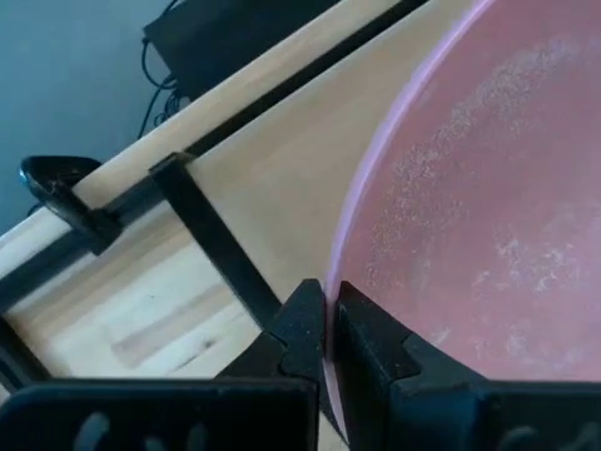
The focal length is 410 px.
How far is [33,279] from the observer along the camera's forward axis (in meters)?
0.29

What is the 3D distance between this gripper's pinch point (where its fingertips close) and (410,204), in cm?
3.5

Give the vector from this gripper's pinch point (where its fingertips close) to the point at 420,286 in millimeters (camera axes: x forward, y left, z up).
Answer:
(15, -28, 1)

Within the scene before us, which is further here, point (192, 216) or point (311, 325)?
point (192, 216)

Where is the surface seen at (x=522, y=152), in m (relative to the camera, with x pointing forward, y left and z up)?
(0.124, -0.068, 0.022)

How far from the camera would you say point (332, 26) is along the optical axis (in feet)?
0.95

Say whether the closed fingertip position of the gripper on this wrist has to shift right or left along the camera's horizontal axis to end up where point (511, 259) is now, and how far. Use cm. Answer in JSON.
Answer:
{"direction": "right", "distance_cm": 6.1}

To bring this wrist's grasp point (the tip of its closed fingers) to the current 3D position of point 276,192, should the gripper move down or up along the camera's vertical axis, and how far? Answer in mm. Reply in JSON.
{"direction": "up", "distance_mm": 33}

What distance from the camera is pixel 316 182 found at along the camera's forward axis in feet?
0.52

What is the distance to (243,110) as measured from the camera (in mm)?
293

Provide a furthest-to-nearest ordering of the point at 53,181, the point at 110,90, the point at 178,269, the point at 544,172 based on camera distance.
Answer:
the point at 110,90 > the point at 178,269 > the point at 53,181 > the point at 544,172

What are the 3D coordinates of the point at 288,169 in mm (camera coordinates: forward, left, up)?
(157, 5, 21)

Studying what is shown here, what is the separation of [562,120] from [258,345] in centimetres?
11.7

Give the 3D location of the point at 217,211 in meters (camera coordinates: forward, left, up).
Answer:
(0.137, 0.028, 0.005)

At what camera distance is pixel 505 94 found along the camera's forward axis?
0.12 meters

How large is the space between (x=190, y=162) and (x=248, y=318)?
0.663 ft

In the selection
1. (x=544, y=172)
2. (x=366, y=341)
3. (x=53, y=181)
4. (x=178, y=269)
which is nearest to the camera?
(x=366, y=341)

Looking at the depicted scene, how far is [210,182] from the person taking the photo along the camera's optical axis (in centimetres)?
15.0

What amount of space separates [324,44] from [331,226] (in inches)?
7.30

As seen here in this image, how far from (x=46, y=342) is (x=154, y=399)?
342mm

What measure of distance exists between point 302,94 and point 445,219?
0.235 feet

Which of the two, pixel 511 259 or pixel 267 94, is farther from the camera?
pixel 267 94

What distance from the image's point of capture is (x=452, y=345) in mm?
132

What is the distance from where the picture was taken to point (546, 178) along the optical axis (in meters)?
0.13

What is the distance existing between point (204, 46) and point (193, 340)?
1.586 feet

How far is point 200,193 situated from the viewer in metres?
0.14

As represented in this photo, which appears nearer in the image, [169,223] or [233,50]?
[169,223]
